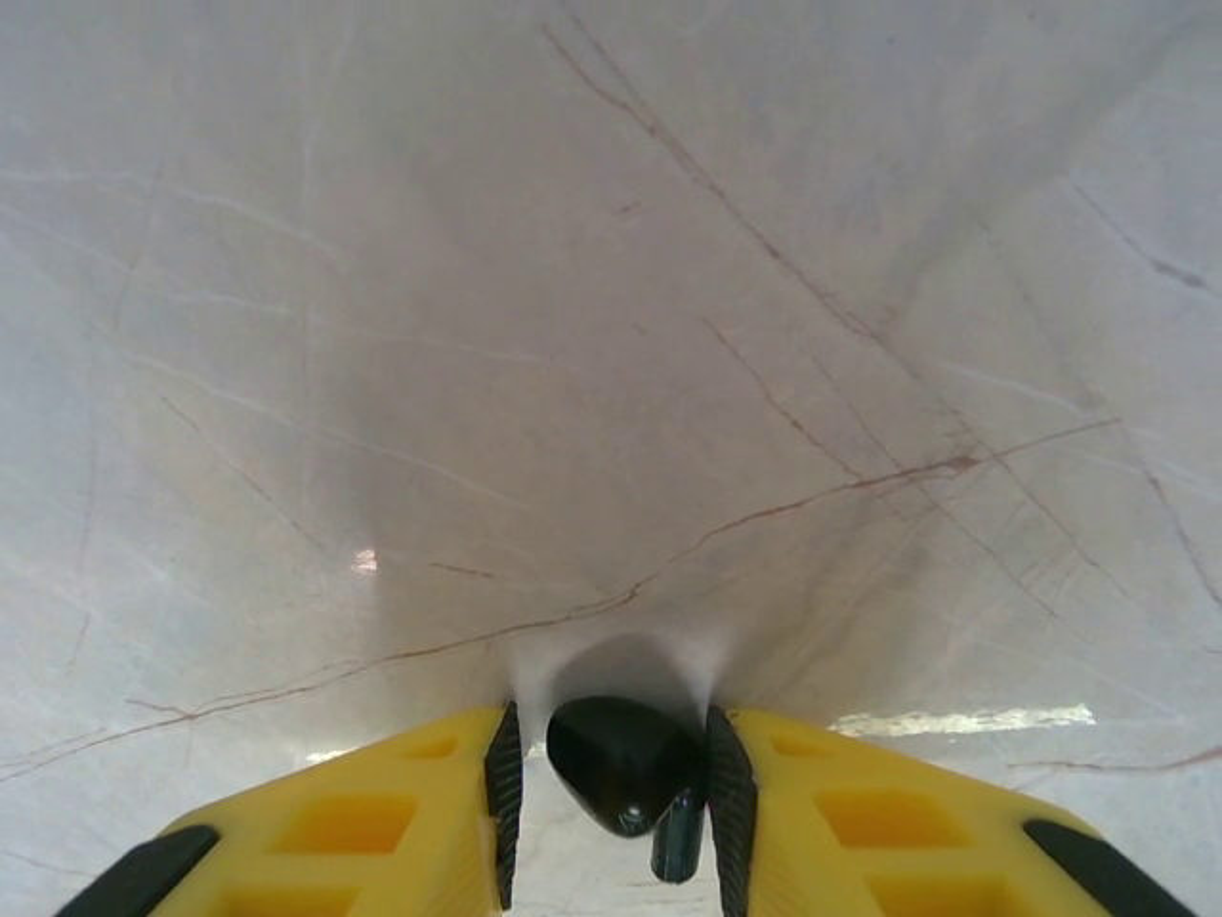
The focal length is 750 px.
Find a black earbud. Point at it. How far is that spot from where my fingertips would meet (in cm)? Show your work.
Where the fingertips would meet: pixel (614, 744), depth ~ 9.3 cm
Black earbud: pixel (608, 746), depth ~ 8.5 cm
Ahead = object depth - fingertip depth = 8.5 - 9.3 = -0.8 cm
Right of the fingertips ~ -0.1 cm
Down from the fingertips ~ -0.3 cm
Total distance = sqrt(ahead**2 + right**2 + down**2) = sqrt((-0.8)**2 + (-0.1)**2 + (-0.3)**2) = 0.9 cm
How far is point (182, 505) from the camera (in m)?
0.08
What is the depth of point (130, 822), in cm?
10.5
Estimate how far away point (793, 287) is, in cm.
6.6
